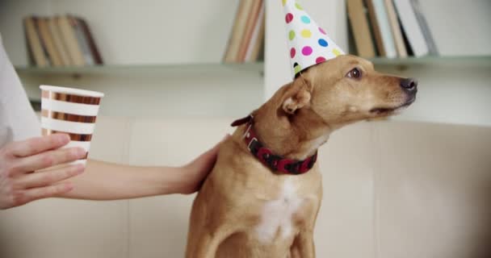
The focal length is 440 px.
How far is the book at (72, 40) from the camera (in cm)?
193.0
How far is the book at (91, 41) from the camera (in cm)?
196.8
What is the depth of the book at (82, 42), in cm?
193.8
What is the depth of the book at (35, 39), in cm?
198.7
